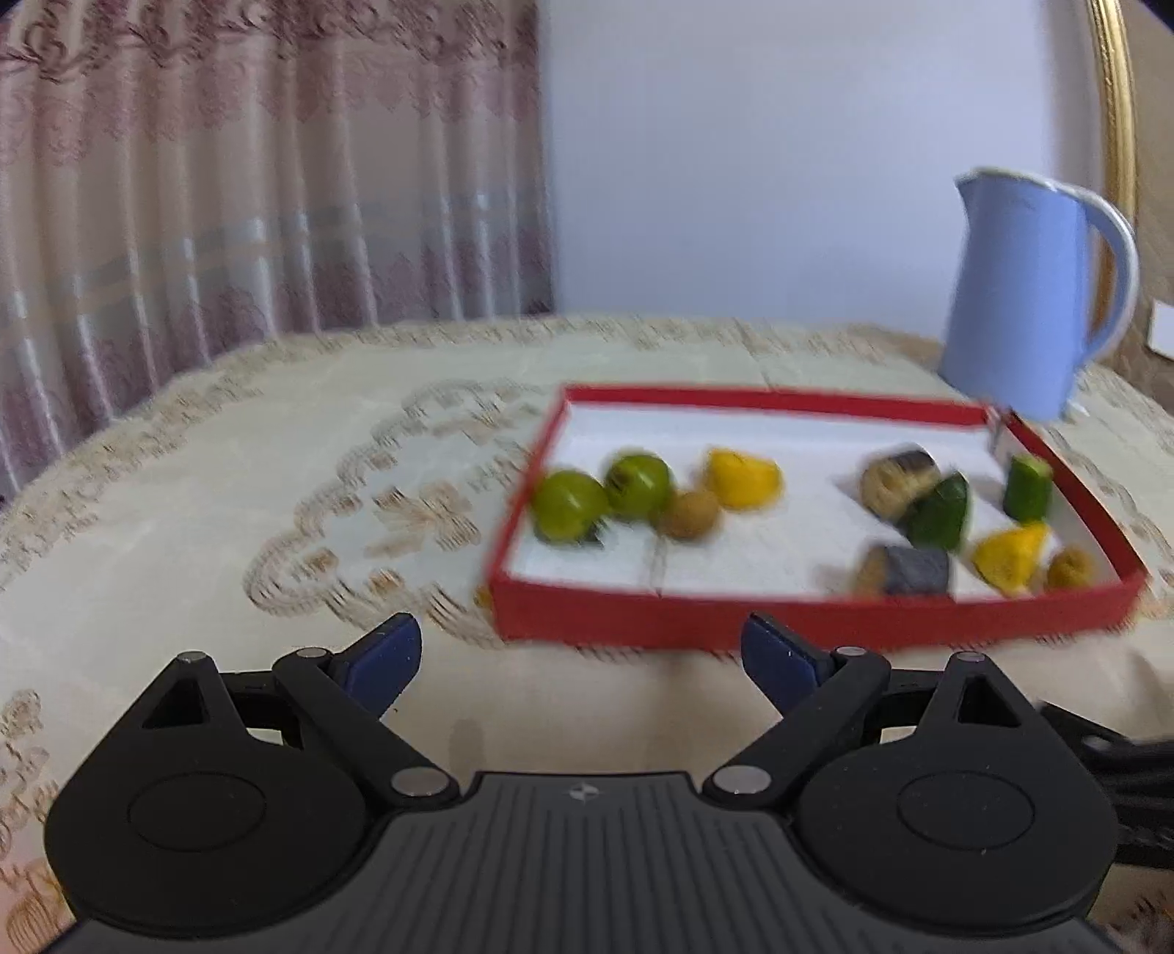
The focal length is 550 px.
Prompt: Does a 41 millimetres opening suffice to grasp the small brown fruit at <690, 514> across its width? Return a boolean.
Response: true

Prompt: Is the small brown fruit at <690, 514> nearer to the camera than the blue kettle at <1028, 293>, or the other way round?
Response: the small brown fruit

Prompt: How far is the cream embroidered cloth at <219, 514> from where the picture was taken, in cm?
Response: approximately 29.3 centimetres

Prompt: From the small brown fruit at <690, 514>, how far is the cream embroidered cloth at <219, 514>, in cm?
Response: approximately 28.2 centimetres

